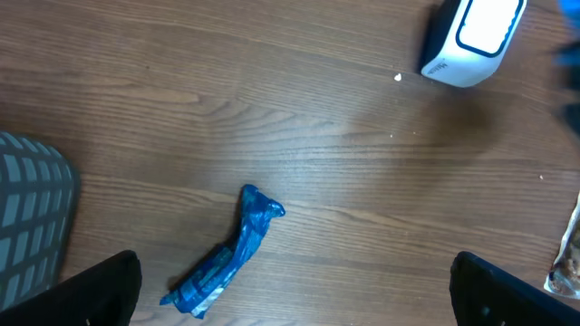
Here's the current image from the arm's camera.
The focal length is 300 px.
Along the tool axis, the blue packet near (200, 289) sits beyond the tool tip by 17.0 cm.
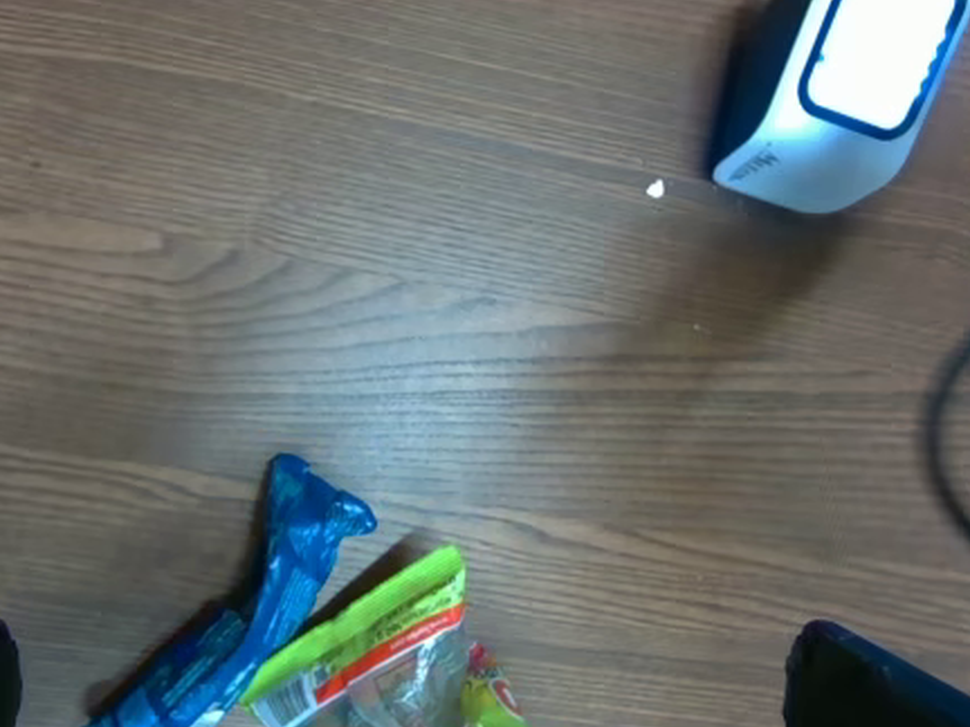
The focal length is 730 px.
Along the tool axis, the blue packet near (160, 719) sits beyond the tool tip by 17.0 cm.
